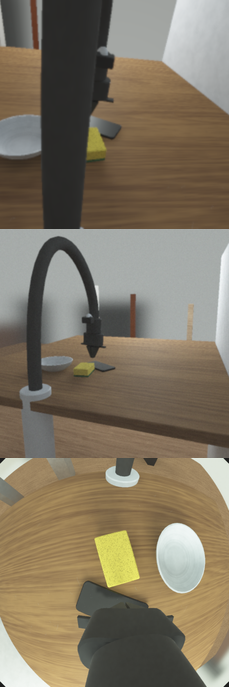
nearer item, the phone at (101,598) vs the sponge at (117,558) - the sponge
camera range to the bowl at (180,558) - 20 centimeters
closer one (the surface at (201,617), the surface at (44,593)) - the surface at (44,593)
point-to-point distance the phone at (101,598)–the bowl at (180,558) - 20 centimeters
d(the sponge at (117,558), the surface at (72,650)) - 28 centimeters
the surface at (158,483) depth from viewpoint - 19 centimeters
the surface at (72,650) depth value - 20 centimeters
